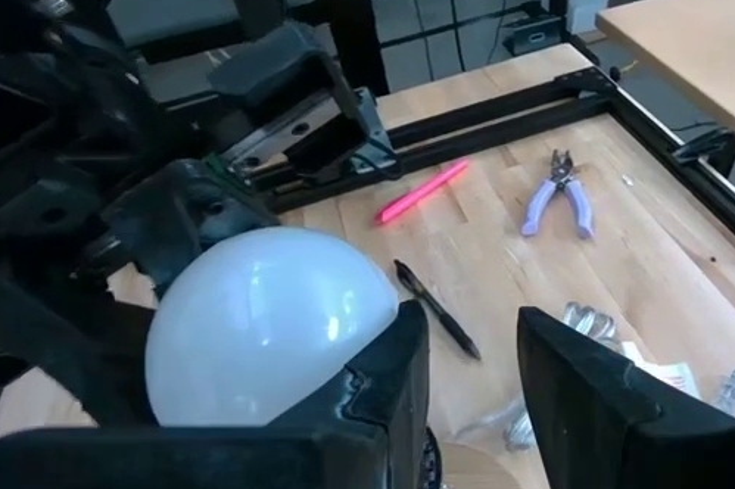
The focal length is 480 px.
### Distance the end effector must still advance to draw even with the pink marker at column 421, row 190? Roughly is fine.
about 39 centimeters

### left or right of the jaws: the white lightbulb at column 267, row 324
left

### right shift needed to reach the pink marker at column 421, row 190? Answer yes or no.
no

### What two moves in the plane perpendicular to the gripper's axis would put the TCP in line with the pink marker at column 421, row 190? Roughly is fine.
2 centimeters left and 7 centimeters down

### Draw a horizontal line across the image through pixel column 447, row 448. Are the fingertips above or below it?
above

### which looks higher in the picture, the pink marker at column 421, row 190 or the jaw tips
the pink marker at column 421, row 190

